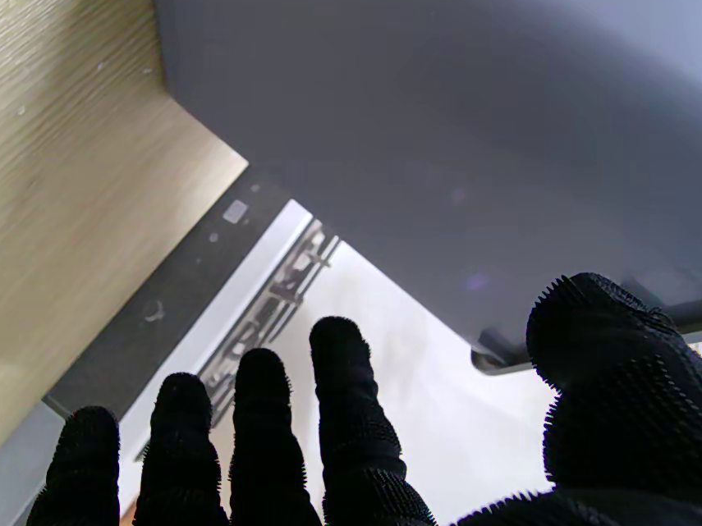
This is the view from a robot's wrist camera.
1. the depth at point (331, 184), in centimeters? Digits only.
23.6
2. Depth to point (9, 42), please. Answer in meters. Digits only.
0.147
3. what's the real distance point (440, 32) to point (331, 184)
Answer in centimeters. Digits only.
10.1
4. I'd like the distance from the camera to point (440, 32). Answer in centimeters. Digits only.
14.8
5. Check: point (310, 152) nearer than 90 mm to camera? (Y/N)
N
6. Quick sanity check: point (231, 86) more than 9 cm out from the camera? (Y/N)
Y
